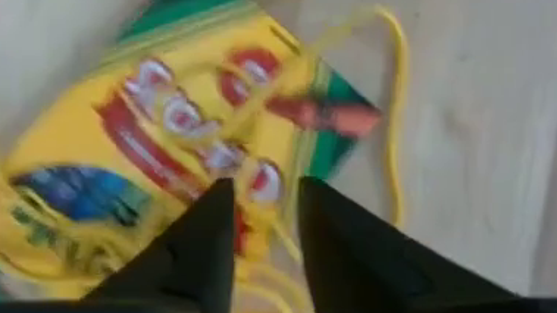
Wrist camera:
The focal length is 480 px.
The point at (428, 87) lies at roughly 0.150 metres from the camera.
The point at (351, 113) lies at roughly 0.136 metres from the camera.
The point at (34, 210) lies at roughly 0.121 metres from the camera.
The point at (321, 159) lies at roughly 0.135 metres from the camera.
